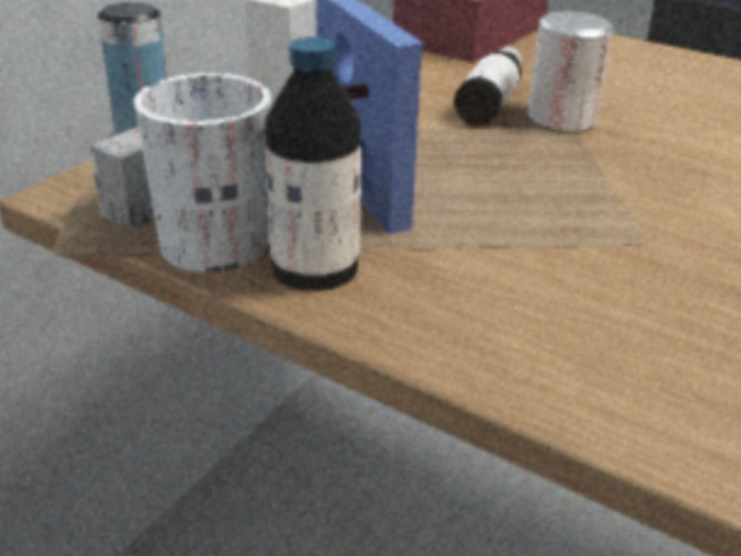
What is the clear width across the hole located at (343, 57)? Approximately 4.1 cm.
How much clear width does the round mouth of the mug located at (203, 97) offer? Approximately 8.6 cm.
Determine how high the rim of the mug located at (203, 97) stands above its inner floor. Approximately 11.8 cm.
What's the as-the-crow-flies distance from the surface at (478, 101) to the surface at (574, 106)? Approximately 9.7 cm.
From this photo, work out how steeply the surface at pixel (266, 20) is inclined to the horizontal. Approximately 90°.
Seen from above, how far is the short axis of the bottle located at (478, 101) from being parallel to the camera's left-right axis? Approximately 21°.
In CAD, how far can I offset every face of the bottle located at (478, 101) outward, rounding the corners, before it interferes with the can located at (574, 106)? Approximately 2.1 cm.
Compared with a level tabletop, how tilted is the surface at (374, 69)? Approximately 89°.
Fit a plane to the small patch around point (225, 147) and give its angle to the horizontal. Approximately 88°.
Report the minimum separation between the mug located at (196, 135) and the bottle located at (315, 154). Approximately 0.6 cm.
